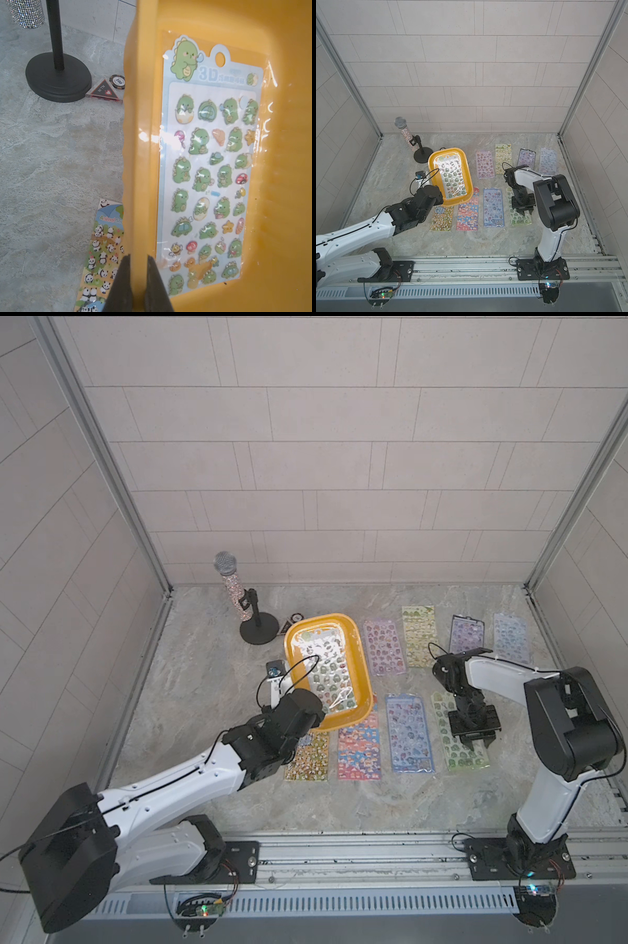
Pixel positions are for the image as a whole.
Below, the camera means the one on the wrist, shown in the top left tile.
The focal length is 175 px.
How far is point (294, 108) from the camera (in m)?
0.153
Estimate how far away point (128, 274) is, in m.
0.070
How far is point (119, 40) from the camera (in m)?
0.436
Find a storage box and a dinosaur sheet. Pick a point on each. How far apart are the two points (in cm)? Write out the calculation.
Storage box: pixel (302, 135), depth ~ 15.1 cm
Dinosaur sheet: pixel (208, 167), depth ~ 15.3 cm
Difference across the image ~ 8.5 cm
Depth difference = 15.3 - 15.1 = 0.2 cm
Total distance = sqrt(difference across the image**2 + depth difference**2) = sqrt(8.5**2 + 0.2**2) = 8.5 cm
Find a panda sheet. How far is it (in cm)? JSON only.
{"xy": [103, 257], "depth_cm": 20.9}
